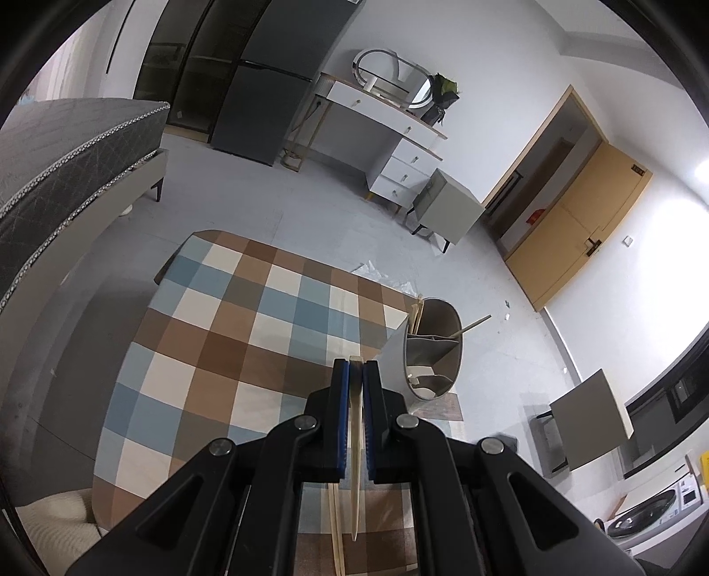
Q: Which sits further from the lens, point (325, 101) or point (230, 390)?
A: Point (325, 101).
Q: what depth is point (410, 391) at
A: 31.9 centimetres.
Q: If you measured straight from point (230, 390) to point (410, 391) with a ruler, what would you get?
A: 23.0 centimetres.
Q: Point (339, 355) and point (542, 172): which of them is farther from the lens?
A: Point (542, 172).
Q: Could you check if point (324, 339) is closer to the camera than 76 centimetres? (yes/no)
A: Yes.
